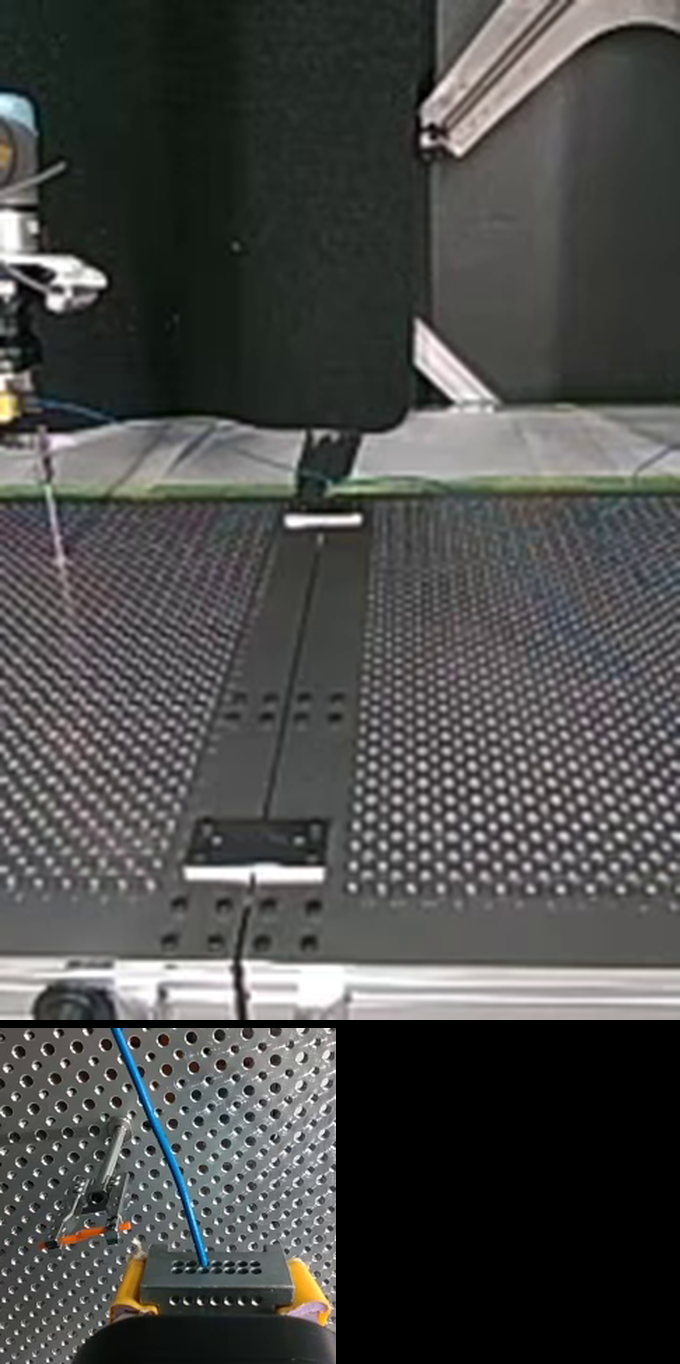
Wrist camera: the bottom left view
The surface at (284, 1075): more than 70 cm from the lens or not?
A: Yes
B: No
B
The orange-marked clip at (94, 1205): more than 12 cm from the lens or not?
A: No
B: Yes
B
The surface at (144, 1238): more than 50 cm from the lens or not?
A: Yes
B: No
B
